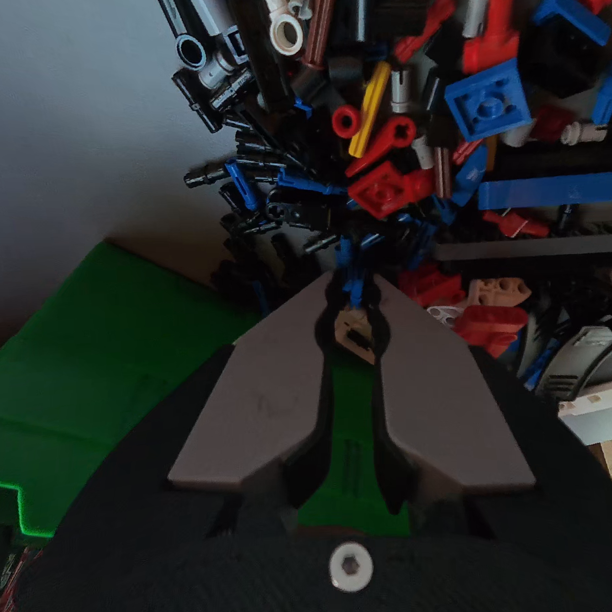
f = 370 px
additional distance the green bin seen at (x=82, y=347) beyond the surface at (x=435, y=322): 3.8 cm
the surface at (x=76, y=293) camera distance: 14.7 cm
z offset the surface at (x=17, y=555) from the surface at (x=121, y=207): 11.3 cm
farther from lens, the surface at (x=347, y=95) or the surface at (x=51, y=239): The surface at (x=51, y=239)
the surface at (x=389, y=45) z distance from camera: 8.8 cm
